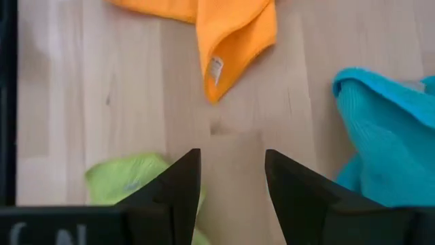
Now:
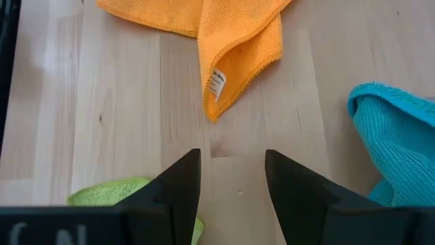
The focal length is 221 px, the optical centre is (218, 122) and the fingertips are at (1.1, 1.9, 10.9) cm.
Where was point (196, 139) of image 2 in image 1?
[197, 119]
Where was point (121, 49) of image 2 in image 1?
[122, 35]
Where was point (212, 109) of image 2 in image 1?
[213, 92]
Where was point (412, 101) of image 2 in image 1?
[386, 84]
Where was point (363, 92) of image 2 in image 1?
[346, 76]
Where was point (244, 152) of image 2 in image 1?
[240, 131]
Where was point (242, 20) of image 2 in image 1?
[237, 7]
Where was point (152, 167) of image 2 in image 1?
[159, 143]
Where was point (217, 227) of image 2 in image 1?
[218, 196]
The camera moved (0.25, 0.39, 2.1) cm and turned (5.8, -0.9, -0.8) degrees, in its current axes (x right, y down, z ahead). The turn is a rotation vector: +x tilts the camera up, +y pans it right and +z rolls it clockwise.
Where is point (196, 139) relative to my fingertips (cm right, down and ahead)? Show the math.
Match in image 1: (197, 119)
Lens distortion: small
With the camera's turn undone = (197, 119) rotated by (-5.8, 0.9, 0.8) degrees = (200, 141)
Shift in x = 200 - 196 = 4 px, too small to triangulate
Depth by eye ≈ 19.6 cm
Right of the camera = (x - centre x) · depth / focal length = (196 - 218) · 19.6 / 221 = -2.0 cm
Down from the camera = (y - centre y) · depth / focal length = (139 - 122) · 19.6 / 221 = 1.5 cm
Offset = (right, down, depth) - fingertips = (-2.0, 1.5, 19.6) - (1.1, 1.9, 10.9) = (-3.1, -0.4, 8.7) cm
Between the fingers? no
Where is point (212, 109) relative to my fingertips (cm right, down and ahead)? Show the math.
Match in image 1: (213, 92)
Lens distortion: small
With the camera's turn undone = (213, 92) rotated by (-5.8, 0.9, 0.8) degrees = (217, 115)
Shift in y = 115 - 109 = 6 px, too small to triangulate
Depth by eye ≈ 19.0 cm
Right of the camera = (x - centre x) · depth / focal length = (212 - 218) · 19.0 / 221 = -0.5 cm
Down from the camera = (y - centre y) · depth / focal length = (109 - 122) · 19.0 / 221 = -1.1 cm
Offset = (right, down, depth) - fingertips = (-0.5, -1.1, 19.0) - (1.1, 1.9, 10.9) = (-1.6, -3.0, 8.1) cm
Between the fingers? no
